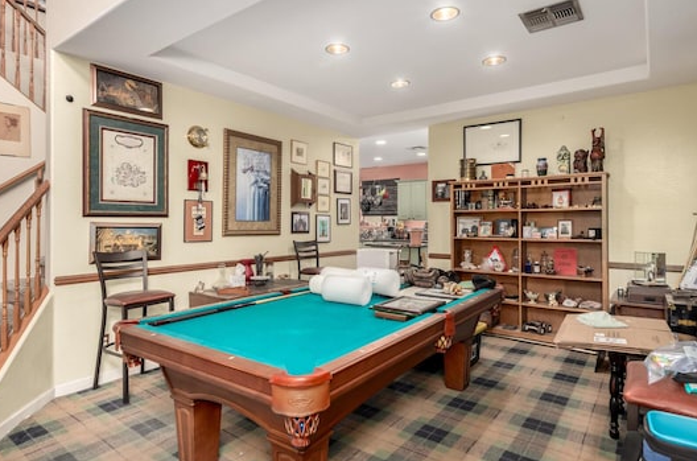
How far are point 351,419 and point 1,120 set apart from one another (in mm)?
3761

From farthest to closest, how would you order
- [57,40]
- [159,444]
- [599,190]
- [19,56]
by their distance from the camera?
[599,190], [19,56], [57,40], [159,444]

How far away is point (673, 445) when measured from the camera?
122 cm

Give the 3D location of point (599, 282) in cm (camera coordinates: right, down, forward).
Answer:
(264, 54, 440)

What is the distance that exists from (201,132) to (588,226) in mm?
4223

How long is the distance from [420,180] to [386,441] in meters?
7.70

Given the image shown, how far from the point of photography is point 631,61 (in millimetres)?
3710

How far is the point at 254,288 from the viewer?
3.90 m

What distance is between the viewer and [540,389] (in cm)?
330

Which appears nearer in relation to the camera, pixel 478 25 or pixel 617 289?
pixel 478 25

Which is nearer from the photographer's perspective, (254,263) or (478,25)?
(478,25)

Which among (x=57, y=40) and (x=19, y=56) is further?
(x=19, y=56)

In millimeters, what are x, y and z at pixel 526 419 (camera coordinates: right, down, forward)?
(1177, 1252, 2783)

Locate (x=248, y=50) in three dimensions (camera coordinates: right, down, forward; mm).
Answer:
(-840, -1511, 3424)

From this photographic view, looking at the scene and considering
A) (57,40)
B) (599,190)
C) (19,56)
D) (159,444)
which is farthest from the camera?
(599,190)

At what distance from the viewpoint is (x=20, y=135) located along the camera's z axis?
141 inches

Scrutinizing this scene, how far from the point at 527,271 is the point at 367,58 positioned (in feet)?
9.82

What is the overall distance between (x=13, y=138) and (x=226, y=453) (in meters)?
3.27

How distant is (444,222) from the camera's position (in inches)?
223

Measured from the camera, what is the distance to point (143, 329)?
80.3 inches

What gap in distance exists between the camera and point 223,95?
164 inches

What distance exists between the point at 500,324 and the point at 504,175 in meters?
1.79

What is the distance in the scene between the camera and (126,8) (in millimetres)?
2398
